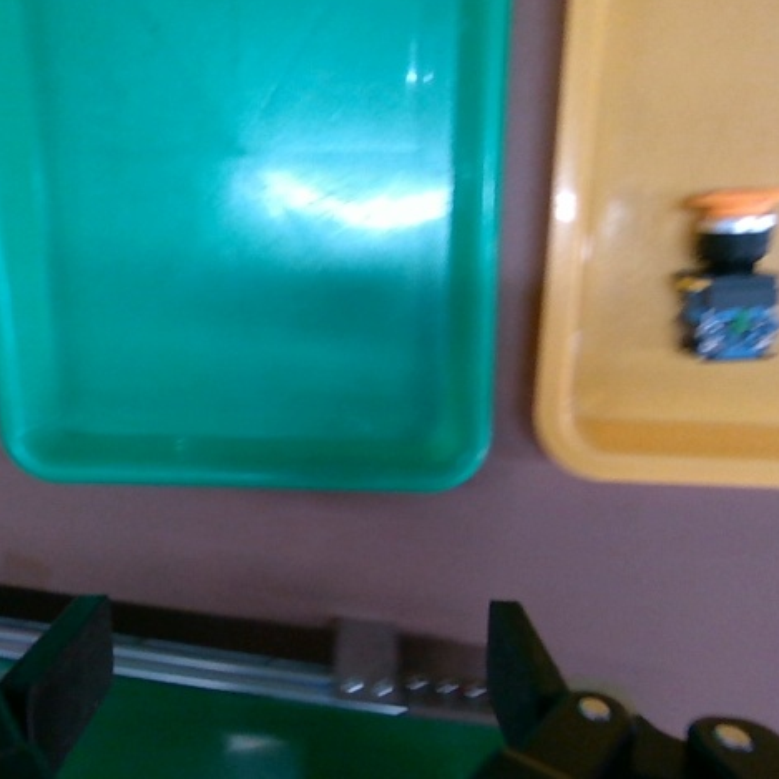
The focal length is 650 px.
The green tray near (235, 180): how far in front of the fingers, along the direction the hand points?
approximately 17.6 centimetres
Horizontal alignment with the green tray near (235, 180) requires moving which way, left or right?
left
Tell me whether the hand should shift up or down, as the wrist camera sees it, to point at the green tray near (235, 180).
up
